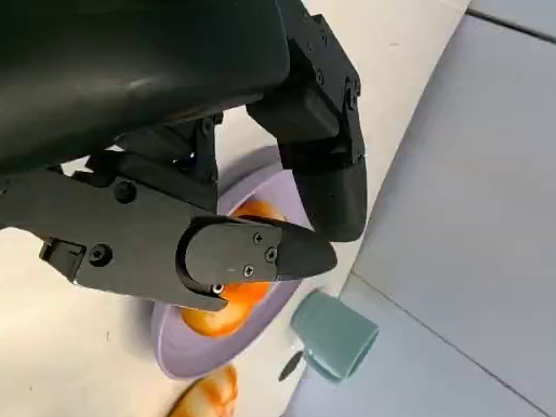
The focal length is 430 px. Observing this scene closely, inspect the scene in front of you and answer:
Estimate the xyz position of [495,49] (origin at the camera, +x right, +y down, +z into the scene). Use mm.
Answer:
(225, -166, 422)

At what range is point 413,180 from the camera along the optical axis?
20.29 inches

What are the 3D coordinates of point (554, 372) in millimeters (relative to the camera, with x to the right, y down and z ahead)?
(313, 187, 473)

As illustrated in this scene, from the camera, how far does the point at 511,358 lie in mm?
499

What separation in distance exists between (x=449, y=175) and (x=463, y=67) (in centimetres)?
12.2

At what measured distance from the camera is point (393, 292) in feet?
1.900

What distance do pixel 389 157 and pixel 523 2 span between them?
0.678 feet

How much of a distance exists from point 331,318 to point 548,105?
330mm

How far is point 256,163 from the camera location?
0.977ft

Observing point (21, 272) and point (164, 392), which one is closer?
point (21, 272)

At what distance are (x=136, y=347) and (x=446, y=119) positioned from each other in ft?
1.275

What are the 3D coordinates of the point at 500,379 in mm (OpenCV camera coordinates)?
(273, 212, 518)

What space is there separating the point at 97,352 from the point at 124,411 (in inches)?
3.70

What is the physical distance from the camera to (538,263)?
0.453 m

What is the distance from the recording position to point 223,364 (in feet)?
1.220

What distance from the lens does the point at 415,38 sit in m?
0.385

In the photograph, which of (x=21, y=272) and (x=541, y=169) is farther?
(x=541, y=169)

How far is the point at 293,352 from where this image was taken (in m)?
0.615

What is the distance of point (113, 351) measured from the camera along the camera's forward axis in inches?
11.55

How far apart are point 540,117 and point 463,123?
2.98 inches

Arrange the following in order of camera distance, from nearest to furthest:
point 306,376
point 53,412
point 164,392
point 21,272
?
1. point 21,272
2. point 53,412
3. point 164,392
4. point 306,376

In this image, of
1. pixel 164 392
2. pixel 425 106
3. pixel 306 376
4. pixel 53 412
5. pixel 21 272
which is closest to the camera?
pixel 21 272

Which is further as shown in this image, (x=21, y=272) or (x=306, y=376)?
(x=306, y=376)
